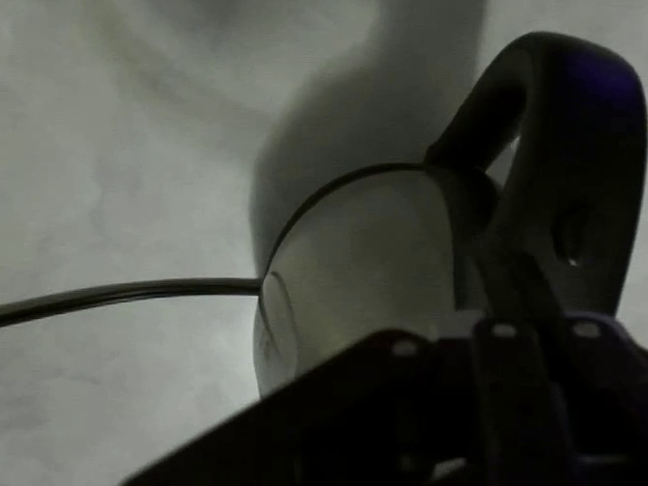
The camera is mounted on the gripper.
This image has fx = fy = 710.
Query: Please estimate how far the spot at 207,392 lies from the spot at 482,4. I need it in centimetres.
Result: The distance is about 28.0 centimetres.
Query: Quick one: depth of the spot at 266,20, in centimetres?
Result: I'd estimate 39.5 centimetres.
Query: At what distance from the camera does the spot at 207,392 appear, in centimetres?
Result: Approximately 43.7 centimetres.
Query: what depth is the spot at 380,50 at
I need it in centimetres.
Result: Depth: 39.8 centimetres.
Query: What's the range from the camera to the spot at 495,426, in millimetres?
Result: Its depth is about 93 millimetres.
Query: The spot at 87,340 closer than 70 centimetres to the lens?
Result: yes
